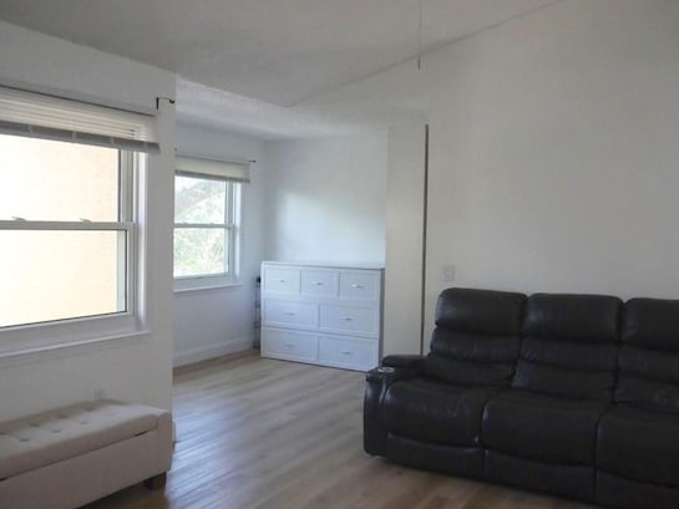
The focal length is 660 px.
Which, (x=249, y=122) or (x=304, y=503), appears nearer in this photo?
(x=304, y=503)

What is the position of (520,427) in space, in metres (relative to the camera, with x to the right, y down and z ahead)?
(0.93, 0.89, 3.43)

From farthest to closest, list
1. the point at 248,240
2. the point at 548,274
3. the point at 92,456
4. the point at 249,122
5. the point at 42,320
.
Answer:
the point at 248,240 > the point at 249,122 > the point at 548,274 > the point at 42,320 > the point at 92,456

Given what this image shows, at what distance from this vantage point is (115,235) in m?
3.98

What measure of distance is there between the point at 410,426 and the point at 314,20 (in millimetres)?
2358

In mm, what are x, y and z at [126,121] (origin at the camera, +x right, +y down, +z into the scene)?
(-1234, -772, 3814)

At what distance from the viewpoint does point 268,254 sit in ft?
25.0

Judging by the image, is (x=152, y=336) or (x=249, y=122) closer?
(x=152, y=336)

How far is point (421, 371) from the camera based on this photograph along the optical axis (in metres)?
4.13

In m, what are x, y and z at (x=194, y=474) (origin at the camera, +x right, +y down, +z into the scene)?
(-0.80, 1.21, 3.65)

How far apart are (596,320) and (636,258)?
1.71 feet

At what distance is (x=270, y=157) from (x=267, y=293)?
1660 millimetres

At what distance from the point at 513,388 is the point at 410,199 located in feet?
7.32

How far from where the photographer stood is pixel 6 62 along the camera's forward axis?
3.19 m

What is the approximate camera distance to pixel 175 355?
6.27 metres

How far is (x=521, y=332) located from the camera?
3.98 m

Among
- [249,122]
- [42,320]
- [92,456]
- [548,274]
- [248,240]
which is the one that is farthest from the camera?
[248,240]

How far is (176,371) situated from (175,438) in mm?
1944

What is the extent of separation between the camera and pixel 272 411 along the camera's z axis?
491 centimetres

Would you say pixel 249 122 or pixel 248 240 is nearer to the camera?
pixel 249 122

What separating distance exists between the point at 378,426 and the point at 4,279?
2.19 metres

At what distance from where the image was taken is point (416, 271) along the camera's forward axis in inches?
220

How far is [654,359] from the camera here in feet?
11.7
